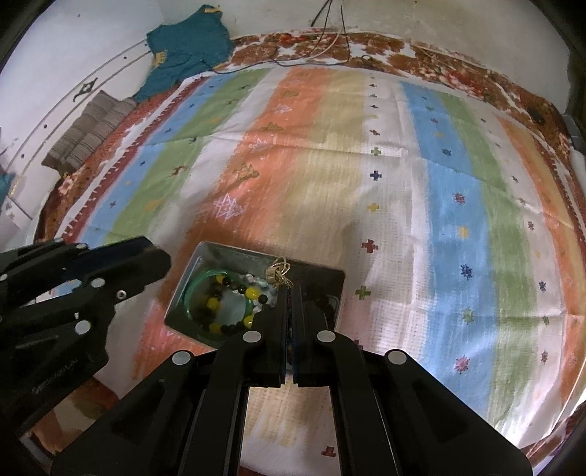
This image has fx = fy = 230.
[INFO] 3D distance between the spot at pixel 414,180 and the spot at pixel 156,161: 47.2 centimeters
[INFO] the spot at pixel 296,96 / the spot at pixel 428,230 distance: 39.6 centimeters
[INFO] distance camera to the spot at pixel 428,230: 25.3 centimeters
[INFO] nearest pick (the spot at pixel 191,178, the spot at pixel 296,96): the spot at pixel 191,178
